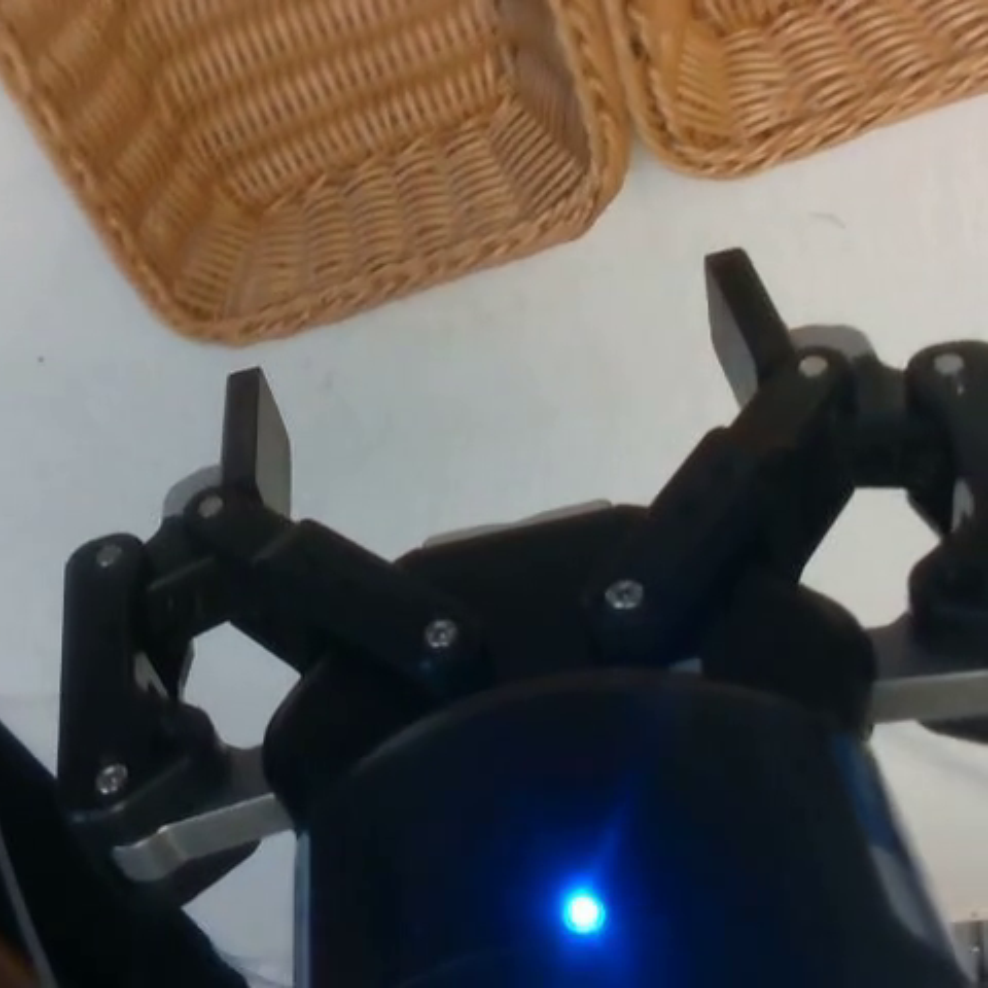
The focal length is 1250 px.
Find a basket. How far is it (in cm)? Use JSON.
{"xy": [285, 165], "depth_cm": 51.1}
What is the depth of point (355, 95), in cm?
49.1
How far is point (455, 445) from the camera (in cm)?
62.2
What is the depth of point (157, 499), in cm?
65.5
